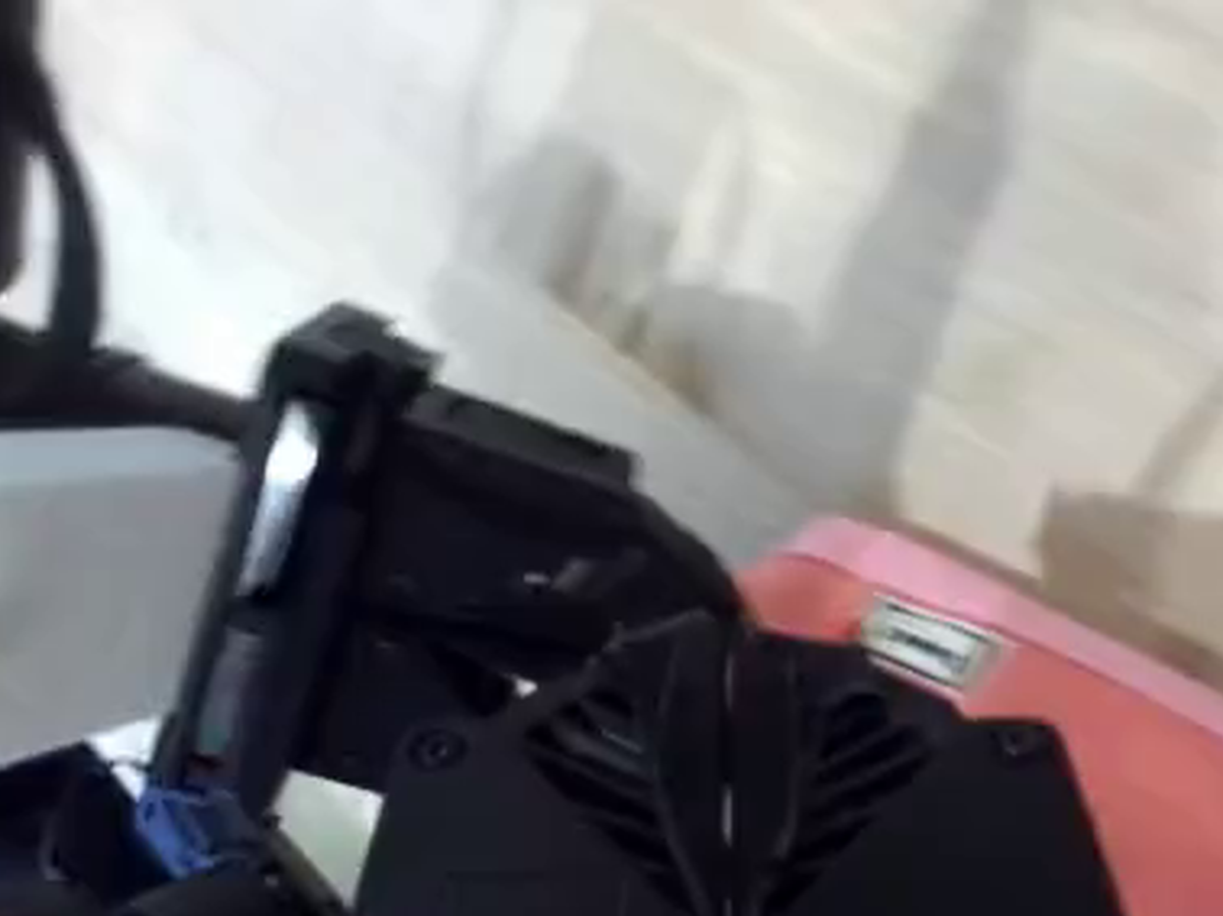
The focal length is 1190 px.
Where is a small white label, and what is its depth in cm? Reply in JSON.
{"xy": [933, 645], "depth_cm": 28.6}
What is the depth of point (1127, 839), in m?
0.248
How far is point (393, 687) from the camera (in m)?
0.256
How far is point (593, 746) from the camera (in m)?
0.151
